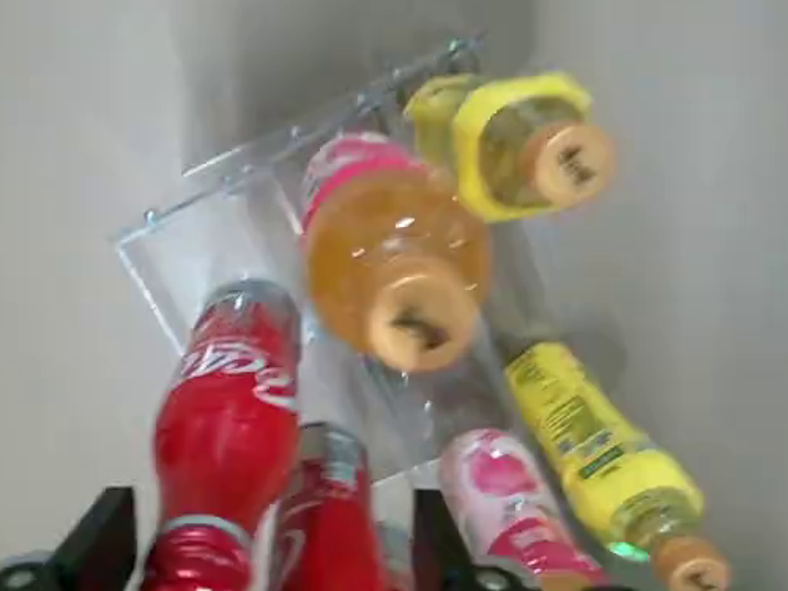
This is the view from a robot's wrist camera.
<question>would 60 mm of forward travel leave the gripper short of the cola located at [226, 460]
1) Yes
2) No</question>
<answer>2) No</answer>
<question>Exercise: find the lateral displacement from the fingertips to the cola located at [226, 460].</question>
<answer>left 17 mm</answer>
